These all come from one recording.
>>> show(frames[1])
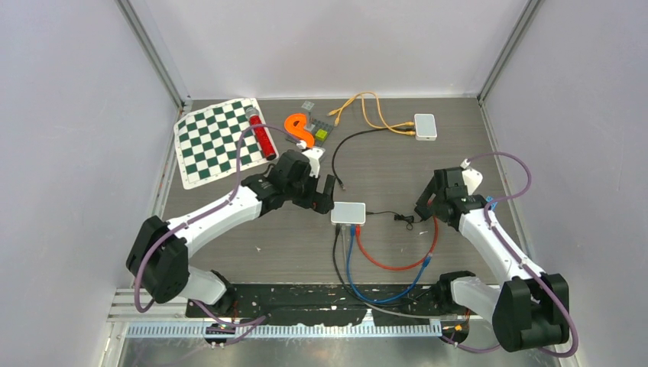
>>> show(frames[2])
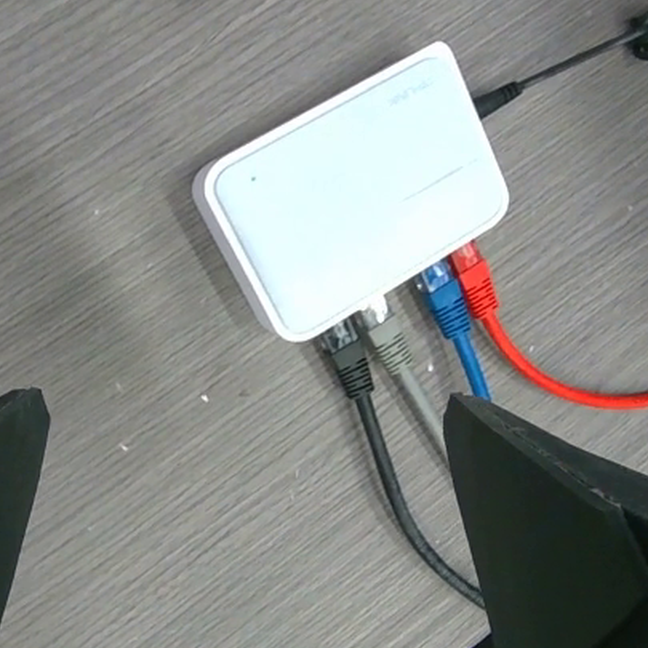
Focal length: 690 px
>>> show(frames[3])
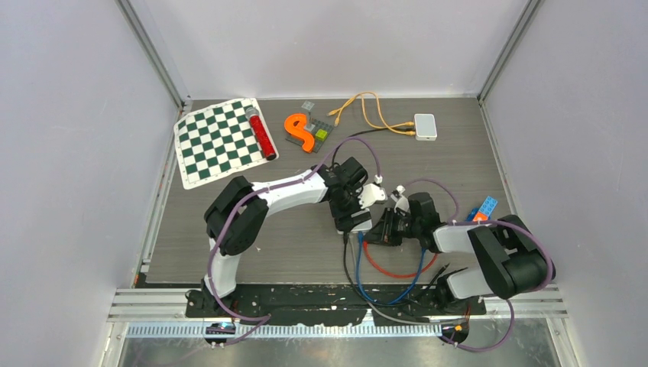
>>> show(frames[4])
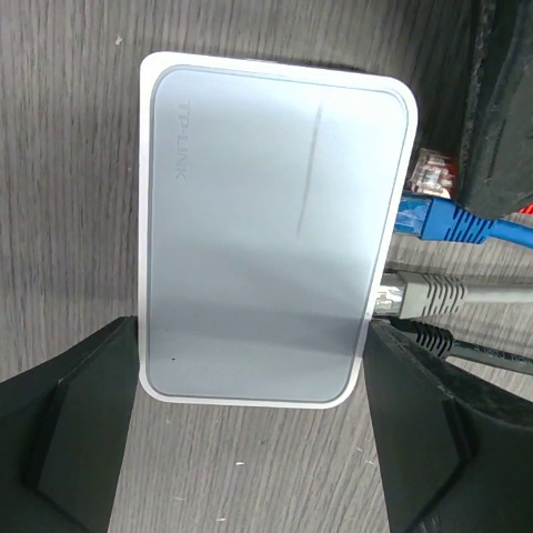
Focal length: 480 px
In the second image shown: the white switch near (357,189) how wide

7 centimetres

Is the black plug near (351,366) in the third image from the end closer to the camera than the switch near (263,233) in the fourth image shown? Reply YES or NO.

NO

